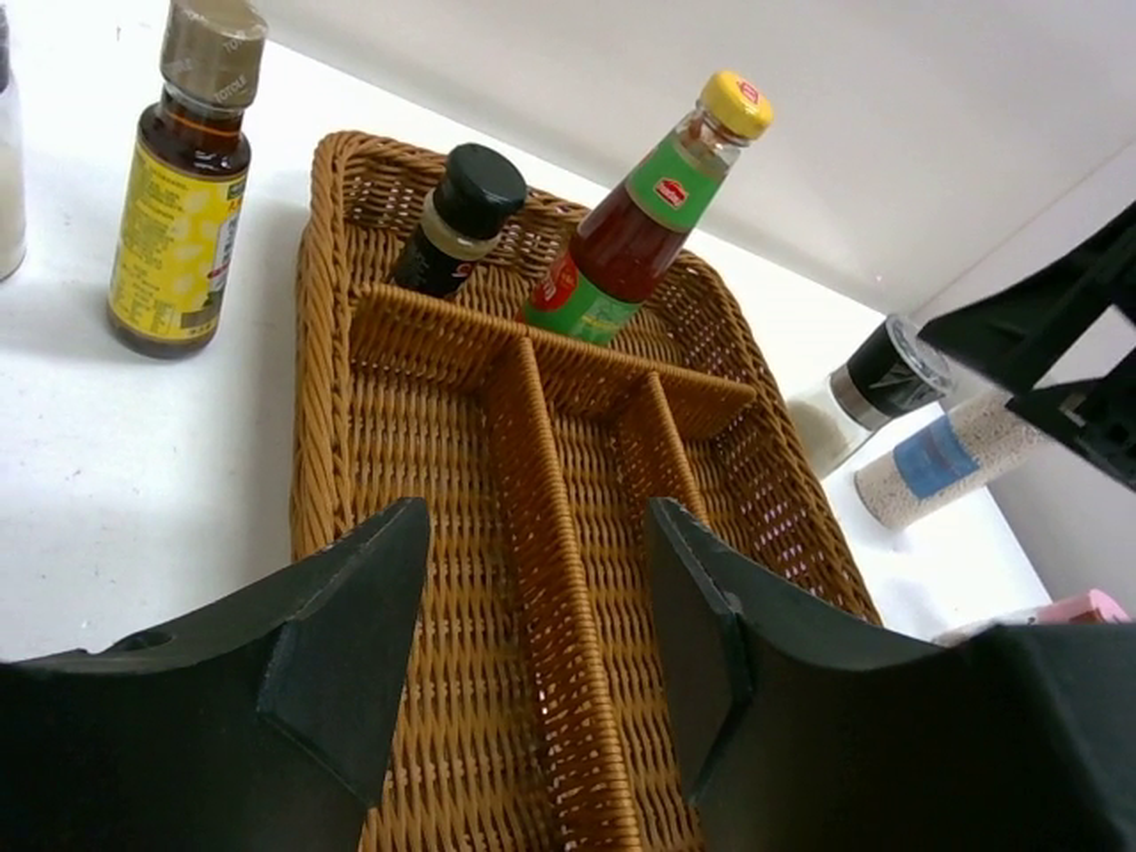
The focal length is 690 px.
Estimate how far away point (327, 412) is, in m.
0.260
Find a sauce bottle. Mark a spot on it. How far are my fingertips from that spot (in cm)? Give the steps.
Where the fingertips would meet: pixel (533, 513), depth ≈ 14.9 cm
Sauce bottle: pixel (622, 252), depth ≈ 34.0 cm
Ahead = object depth − fingertip depth = 34.0 − 14.9 = 19.1 cm
Right of the fingertips ≈ 3.8 cm
Down from the fingertips ≈ -10.6 cm
Straight-line distance = √(ahead² + right² + down²) = √(19.1² + 3.8² + (-10.6)²) = 22.2 cm
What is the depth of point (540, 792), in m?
0.274
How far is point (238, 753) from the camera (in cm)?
6.6
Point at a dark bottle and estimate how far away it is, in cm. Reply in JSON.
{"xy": [190, 149], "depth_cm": 23.6}
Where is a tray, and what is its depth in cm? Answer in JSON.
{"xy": [535, 435], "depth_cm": 32.1}
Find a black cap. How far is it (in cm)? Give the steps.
Location: (483, 190)
Opposite edges: (460, 231), (498, 155)
Size in the image = √((498 − 460)² + (231 − 155)²) = 85 px
Physical size ≈ 4.1 cm
Distance from the camera = focal length × physical size / size in the image = 690 × 4.1 / 85 = 33.3 cm
